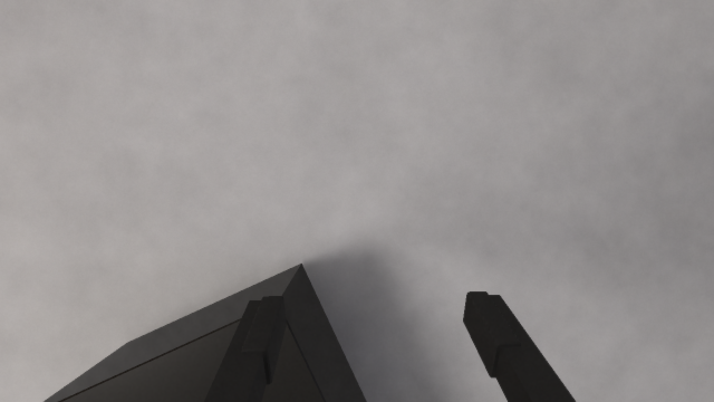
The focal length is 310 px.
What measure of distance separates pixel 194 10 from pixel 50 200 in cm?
18.1

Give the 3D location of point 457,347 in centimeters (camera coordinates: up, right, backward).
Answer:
(-11.8, 8.1, -25.1)

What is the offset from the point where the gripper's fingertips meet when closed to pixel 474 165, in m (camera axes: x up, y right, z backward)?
(0.072, 0.085, -0.116)

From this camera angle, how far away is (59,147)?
0.236m

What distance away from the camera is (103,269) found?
0.790ft

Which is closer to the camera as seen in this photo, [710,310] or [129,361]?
[129,361]

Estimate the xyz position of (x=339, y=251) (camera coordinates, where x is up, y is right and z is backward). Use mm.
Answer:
(-40, -14, -245)

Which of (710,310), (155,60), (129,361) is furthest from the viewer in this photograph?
(710,310)

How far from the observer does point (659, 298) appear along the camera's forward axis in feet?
0.832

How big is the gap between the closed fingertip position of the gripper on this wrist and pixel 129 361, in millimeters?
154

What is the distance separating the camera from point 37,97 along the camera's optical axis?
23.4 cm

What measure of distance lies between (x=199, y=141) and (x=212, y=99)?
0.108ft

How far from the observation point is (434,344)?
0.250 meters

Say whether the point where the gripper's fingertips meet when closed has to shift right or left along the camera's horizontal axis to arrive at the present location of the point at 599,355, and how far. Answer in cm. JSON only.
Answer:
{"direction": "right", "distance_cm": 19.1}

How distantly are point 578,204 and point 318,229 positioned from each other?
8.17 inches

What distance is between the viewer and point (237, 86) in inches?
9.33

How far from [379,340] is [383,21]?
0.248 meters

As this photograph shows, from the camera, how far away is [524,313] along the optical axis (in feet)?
0.824

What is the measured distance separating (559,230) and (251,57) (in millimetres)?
276

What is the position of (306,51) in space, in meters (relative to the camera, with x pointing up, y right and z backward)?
(0.113, -0.039, -0.237)

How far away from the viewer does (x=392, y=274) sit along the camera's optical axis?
9.72 inches

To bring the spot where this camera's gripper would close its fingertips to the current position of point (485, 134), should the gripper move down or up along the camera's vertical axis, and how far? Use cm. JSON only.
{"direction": "up", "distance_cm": 9.6}

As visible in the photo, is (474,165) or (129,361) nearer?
(129,361)

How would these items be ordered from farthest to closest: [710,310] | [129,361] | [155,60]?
[710,310] → [155,60] → [129,361]

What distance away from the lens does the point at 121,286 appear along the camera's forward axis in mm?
242

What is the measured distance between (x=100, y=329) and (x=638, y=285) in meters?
0.430
